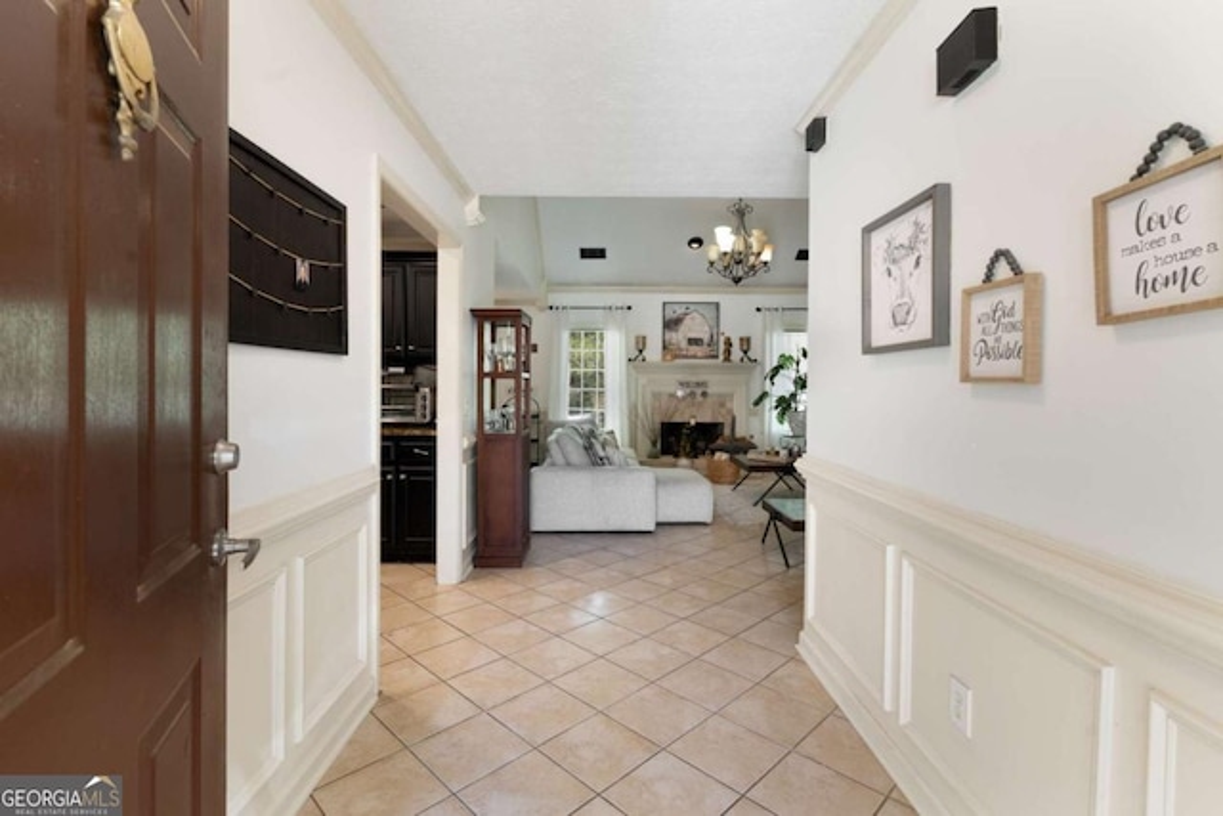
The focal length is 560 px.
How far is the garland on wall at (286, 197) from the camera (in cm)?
154.0
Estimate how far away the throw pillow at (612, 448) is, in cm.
498.0
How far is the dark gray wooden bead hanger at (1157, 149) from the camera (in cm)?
94.0
